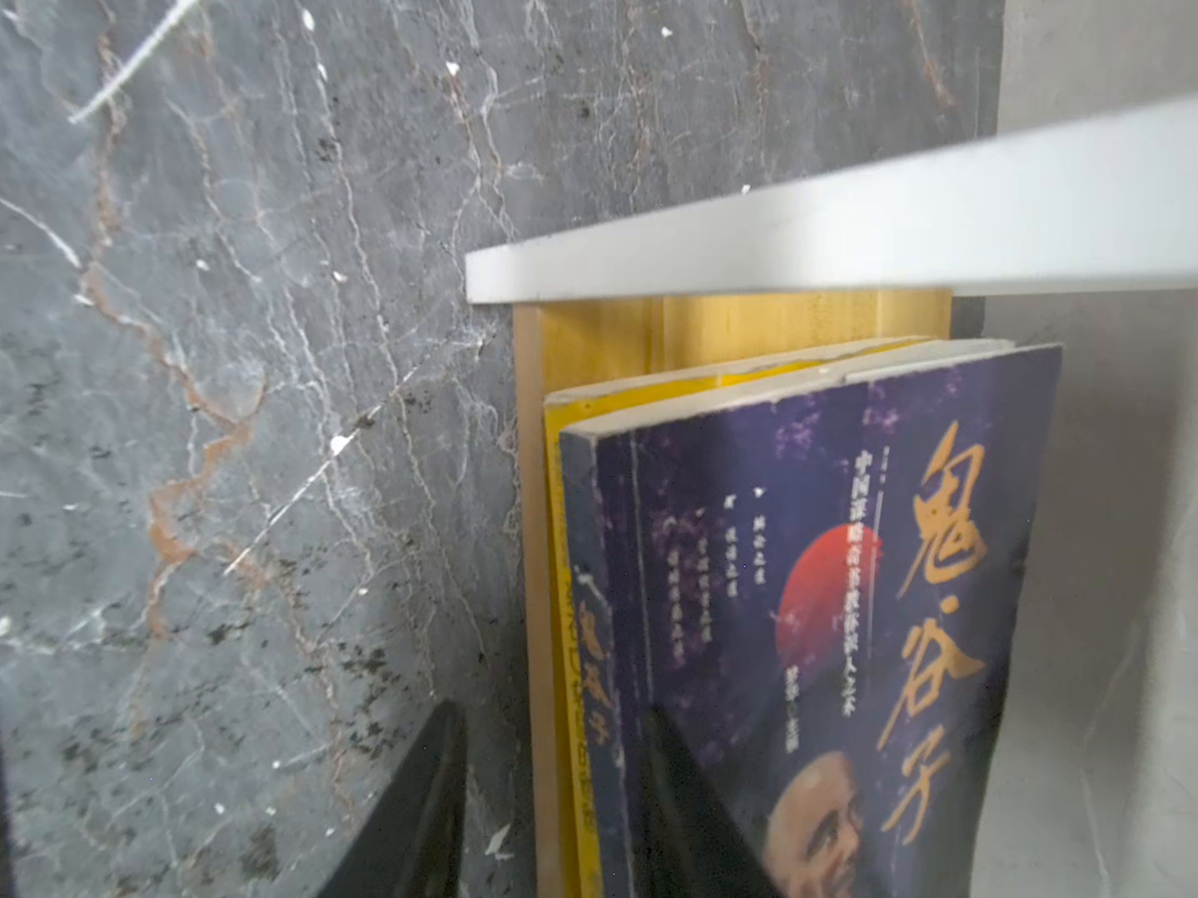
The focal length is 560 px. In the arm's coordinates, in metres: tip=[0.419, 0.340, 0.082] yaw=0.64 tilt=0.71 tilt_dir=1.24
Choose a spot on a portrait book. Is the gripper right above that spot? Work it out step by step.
Portrait book: at (868, 602)
Where the gripper would land: (417, 592)
Error right in the image ≈ 0.077 m
Error up in the image ≈ 0.006 m
Image right, in the arm's axes = (cos(yaw), sin(yaw)) = (cos(0.64), sin(0.64)) = (0.802, 0.597)
Image up, in the arm's axes = (-sin(yaw), cos(yaw)) = (-0.597, 0.802)
Move = error right · image right + error up · image up = 0.077 · (0.802, 0.597) + 0.006 · (-0.597, 0.802) = (0.058, 0.051) m
New position = tip + move = (0.419, 0.340) + (0.058, 0.051) = (0.477, 0.391) m
Distance to move = √(0.058² + 0.051²) = 0.077 m
Lined up (within 0.02 m)? 0.077 ≥ 0.02, so no
